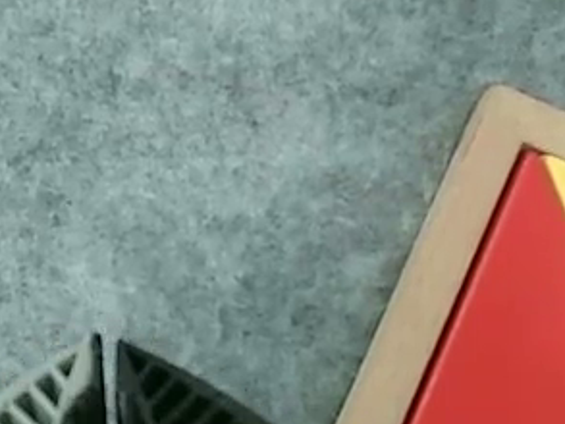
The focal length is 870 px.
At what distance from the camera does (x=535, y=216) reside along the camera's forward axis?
0.179m

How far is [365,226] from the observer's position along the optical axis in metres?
0.185

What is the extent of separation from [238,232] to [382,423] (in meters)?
0.048

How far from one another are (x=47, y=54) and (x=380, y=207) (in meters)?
0.078

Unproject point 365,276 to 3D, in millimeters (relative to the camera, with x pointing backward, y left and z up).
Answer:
(-182, -17, -13)

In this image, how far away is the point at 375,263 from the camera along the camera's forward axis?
183 mm

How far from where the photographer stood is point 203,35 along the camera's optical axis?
191 mm

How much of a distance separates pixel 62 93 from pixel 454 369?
9.8 centimetres

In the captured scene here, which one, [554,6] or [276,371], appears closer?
[276,371]

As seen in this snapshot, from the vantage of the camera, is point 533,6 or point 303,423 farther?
point 533,6

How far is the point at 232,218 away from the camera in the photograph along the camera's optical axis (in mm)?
182

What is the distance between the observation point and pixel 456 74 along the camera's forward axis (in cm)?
19.5

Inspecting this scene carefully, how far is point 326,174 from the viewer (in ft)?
0.612

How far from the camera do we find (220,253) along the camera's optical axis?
0.590 feet

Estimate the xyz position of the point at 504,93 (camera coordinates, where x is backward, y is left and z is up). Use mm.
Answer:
(-188, -46, 24)

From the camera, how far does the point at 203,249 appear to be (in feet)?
0.589

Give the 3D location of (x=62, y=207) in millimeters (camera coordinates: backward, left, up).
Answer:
(-178, 46, 1)

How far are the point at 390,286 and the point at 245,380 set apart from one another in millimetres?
36

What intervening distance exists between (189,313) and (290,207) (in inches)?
1.21
